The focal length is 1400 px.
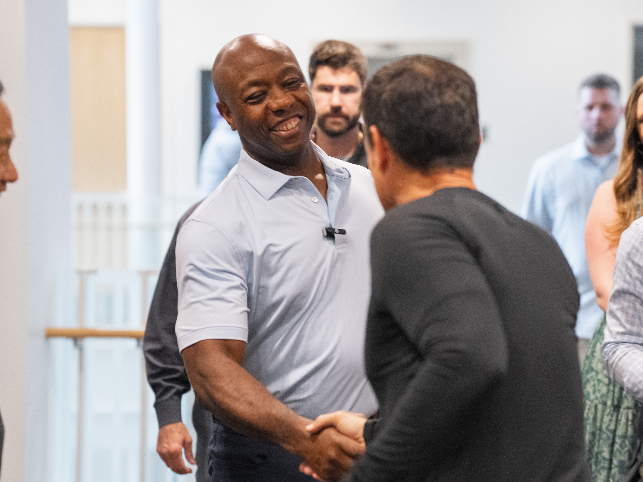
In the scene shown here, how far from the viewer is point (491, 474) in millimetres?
1818

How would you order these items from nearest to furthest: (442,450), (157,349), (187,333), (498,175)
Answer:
(442,450) < (187,333) < (157,349) < (498,175)

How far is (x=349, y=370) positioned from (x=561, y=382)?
2.81 feet

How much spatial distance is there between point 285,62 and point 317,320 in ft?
1.80

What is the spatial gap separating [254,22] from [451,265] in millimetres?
12455

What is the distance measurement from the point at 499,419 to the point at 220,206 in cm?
107

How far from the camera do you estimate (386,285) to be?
1.81 metres

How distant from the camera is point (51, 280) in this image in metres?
5.25

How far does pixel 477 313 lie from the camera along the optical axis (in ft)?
5.53

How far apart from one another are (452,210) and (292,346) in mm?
926

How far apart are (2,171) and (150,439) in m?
3.11

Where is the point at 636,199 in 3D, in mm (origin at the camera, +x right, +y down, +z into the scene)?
(882, -116, 3930)

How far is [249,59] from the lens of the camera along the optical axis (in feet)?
9.26

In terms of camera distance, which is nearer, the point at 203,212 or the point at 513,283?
the point at 513,283

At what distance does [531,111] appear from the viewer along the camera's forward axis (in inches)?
529

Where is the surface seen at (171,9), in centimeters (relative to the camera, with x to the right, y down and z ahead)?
(-150, -232, 1404)

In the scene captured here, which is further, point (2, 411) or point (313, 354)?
point (2, 411)

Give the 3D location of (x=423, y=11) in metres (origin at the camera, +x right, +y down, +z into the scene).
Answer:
(1.00, -2.24, 13.71)

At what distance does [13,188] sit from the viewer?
4.77 m

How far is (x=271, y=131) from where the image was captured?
2829 millimetres

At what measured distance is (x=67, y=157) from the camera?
18.1 feet

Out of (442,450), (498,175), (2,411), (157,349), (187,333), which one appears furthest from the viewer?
(498,175)
